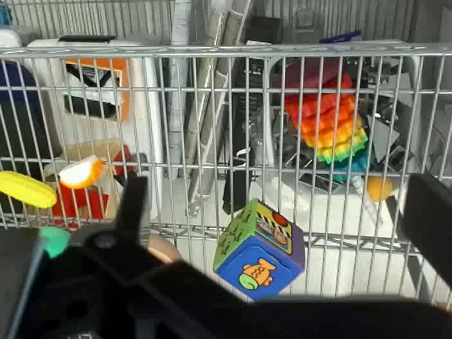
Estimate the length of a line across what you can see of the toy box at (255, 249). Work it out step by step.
Real span: about 9.7 cm
Edge pixels: (226, 229), (296, 278)
Span in pixels = sqrt((296 - 226)^2 + (278 - 229)^2) = 85 px
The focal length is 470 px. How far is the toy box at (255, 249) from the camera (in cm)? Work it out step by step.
Depth = focal length * real span / span in pixels = 470 * 9.7 / 85 = 53.6 cm
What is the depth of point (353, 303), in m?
0.097
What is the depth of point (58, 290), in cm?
10.9
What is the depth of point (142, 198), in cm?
14.2
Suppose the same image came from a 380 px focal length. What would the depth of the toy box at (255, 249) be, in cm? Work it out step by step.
Depth = focal length * real span / span in pixels = 380 * 9.7 / 85 = 43.4 cm
